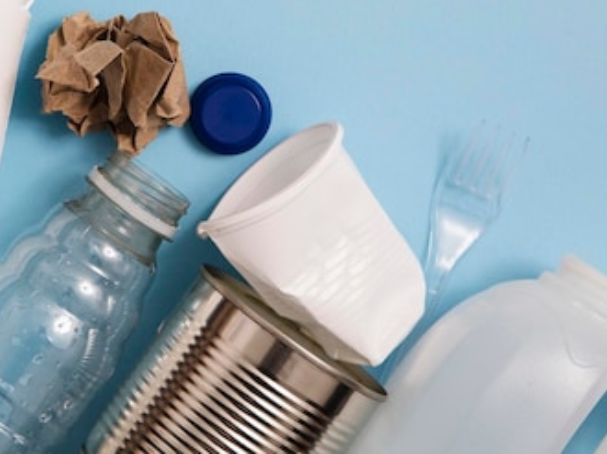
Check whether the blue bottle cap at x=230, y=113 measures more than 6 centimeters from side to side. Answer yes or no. No.
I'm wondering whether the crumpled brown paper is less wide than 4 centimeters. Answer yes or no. No.
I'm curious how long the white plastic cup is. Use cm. Best guess, 8.4 centimeters.
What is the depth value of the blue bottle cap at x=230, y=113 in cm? Its depth is about 64.4 centimeters.
